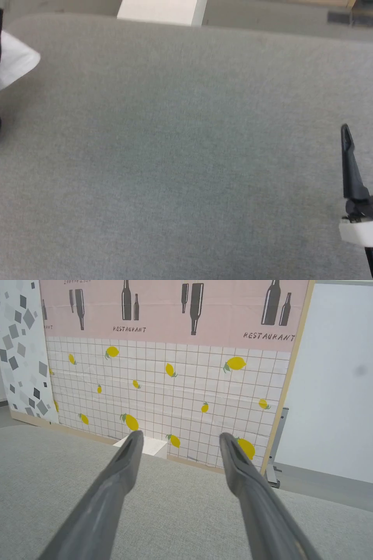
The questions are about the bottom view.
Depth of point (215, 523) from the viewer? Answer in cm. No need to be exact.
27 cm, roughly.
please estimate depth for point (68, 356)
Answer in cm. No need to be exact.
100 cm, roughly.
How far off is the wall panel at (167, 393) from whoever took this picture? Answer in cm. No need to be exact.
It's about 89 cm away.
What's the depth to point (168, 317)? Answer in cm. No need to be exact.
78 cm or so.
Would you say point (201, 320) is behind point (334, 473), depth-wise, from the camera's view?
No.
